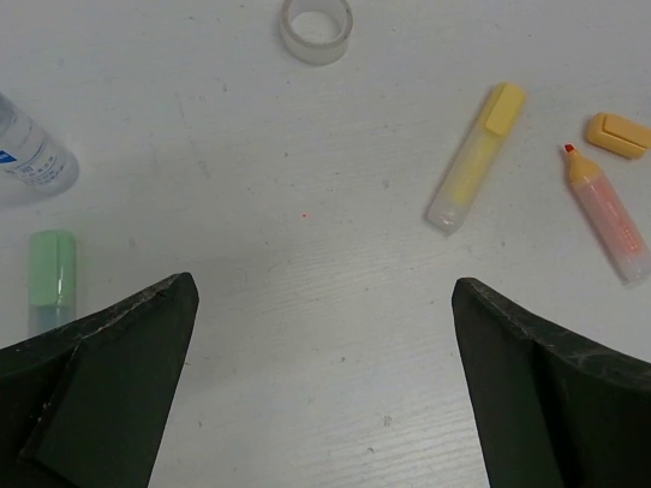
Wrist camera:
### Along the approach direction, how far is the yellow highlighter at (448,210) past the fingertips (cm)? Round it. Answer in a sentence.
In the gripper's forward direction, the gap from the tips to the yellow highlighter at (448,210) measures 13 centimetres.

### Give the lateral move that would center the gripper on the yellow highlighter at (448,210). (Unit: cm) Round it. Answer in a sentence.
Measured left/right from the fingertips, the yellow highlighter at (448,210) sits 8 centimetres to the right.

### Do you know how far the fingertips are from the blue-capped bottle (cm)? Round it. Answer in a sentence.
From the end effector fingertips to the blue-capped bottle it is 19 centimetres.

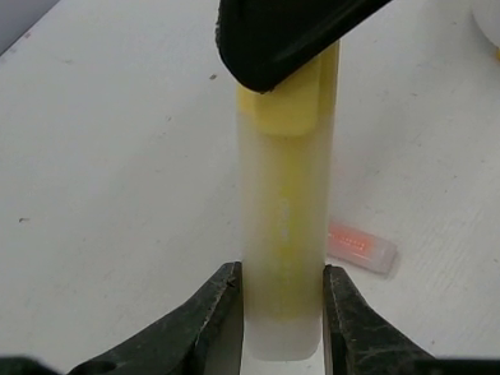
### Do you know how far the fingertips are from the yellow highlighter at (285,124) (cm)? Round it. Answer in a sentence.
From the end effector fingertips to the yellow highlighter it is 6 centimetres.

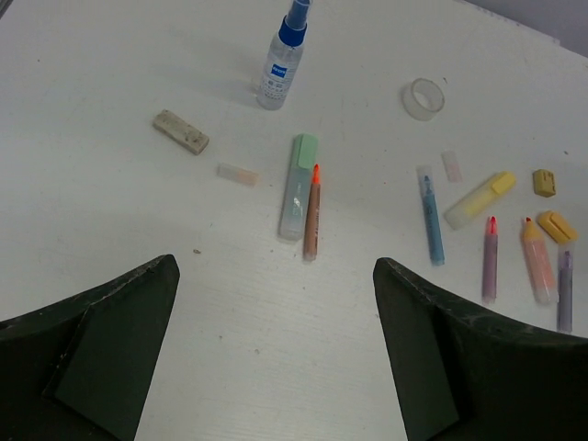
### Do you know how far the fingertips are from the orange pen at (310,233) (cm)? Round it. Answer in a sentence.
From the end effector fingertips to the orange pen at (310,233) it is 21 centimetres.

